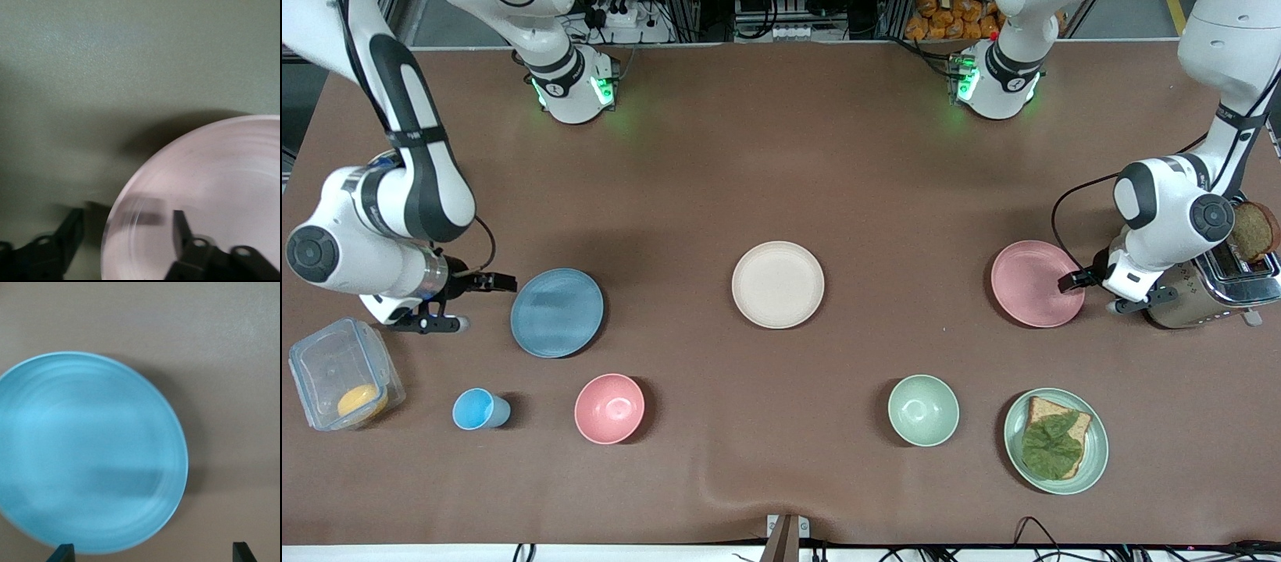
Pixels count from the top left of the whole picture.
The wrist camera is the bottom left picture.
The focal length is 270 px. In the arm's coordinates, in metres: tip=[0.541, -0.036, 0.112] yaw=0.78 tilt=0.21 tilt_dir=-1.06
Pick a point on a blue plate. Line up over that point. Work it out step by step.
Blue plate: pixel (80, 451)
Spot straight below the gripper: (166, 472)
Error right in the picture: about -0.088 m
Error up in the picture: about 0.021 m
Picture right, in the arm's axes = (cos(yaw), sin(yaw)) = (cos(0.78), sin(0.78)) = (0.711, 0.703)
Picture up, in the arm's axes = (-sin(yaw), cos(yaw)) = (-0.703, 0.711)
Move = error right * picture right + error up * picture up = -0.088 * (0.711, 0.703) + 0.021 * (-0.703, 0.711) = (-0.077, -0.047) m
Target = tip + move = (0.541, -0.036) + (-0.077, -0.047) = (0.464, -0.083) m
Length of the move = sqrt((-0.077)^2 + (-0.047)^2) = 0.090 m
Lined up already (within 0.02 m)? 0.090 >= 0.02, so no
